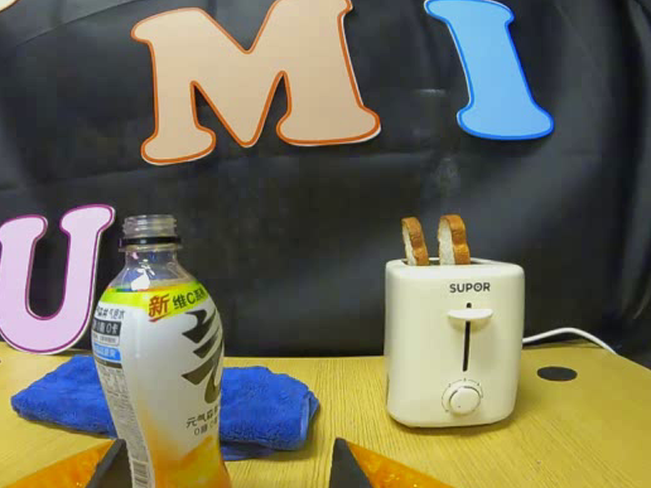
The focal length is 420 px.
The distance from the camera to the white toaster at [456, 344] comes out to 28.9 cm.
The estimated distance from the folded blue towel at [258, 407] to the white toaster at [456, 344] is 16.4 cm.
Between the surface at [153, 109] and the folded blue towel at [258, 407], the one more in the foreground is the folded blue towel at [258, 407].
